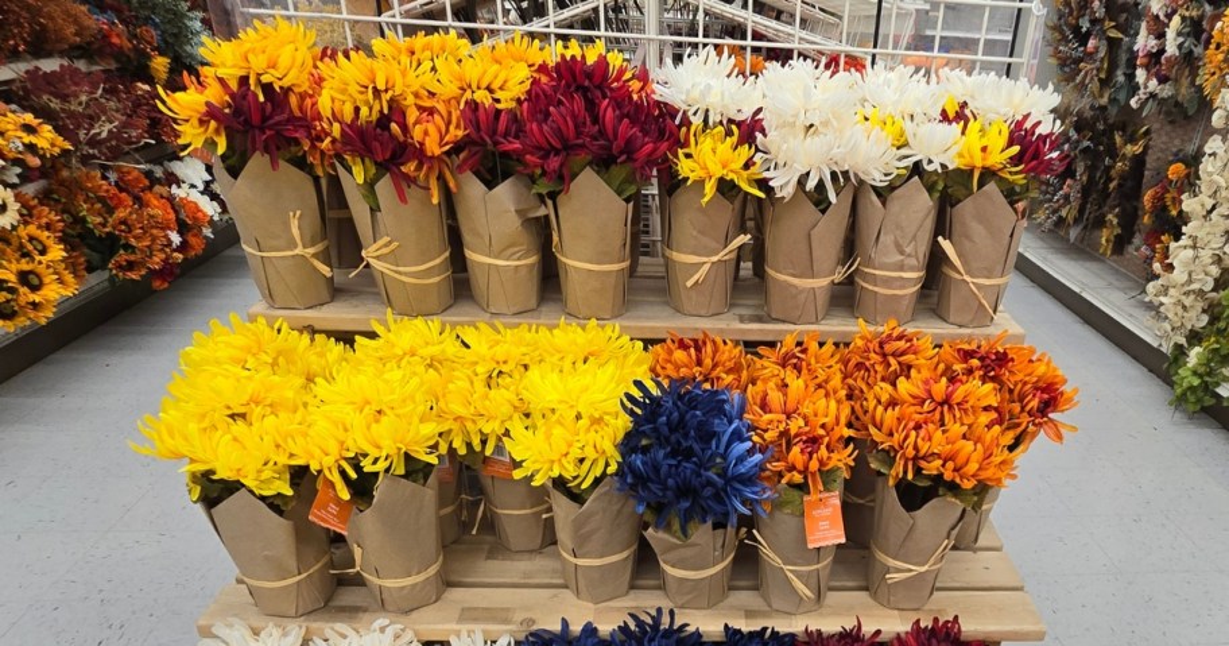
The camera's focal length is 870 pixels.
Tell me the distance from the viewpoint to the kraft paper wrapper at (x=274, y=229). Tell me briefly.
The camera is separated from the kraft paper wrapper at (x=274, y=229) by 1.121 metres.

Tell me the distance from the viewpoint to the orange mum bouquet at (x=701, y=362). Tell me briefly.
The camera is separated from the orange mum bouquet at (x=701, y=362) by 1.149 metres.

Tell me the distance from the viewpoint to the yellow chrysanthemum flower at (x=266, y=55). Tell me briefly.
The camera is separated from the yellow chrysanthemum flower at (x=266, y=55) by 1.030 metres.

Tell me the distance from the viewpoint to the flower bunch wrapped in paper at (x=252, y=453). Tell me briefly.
The camera is separated from the flower bunch wrapped in paper at (x=252, y=453) by 0.994 metres.

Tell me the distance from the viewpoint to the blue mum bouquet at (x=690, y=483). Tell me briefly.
The camera is separated from the blue mum bouquet at (x=690, y=483) by 0.980 metres.

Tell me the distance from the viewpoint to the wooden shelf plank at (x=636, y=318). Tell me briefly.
The camera is separated from the wooden shelf plank at (x=636, y=318) by 1.198 metres.

